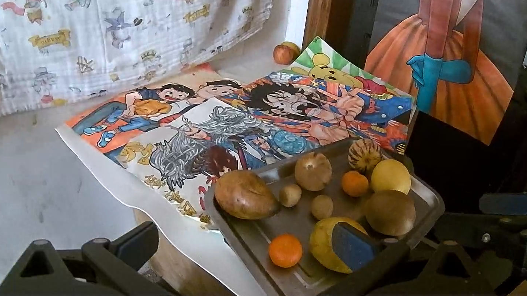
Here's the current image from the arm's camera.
- A tight bounding box around the brown round fruit at (241, 194) must grow to also include the yellow fruit at (389, 175). Which side edge has to be pushed outward, the right or left one?
[a] right
[b] left
- [a] right
- Suppose two grippers wait at opposite side edges of the image. Which one, left or right, has the shorter reach to the yellow fruit at (389, 175)?
[a] left
[b] right
- [b] right
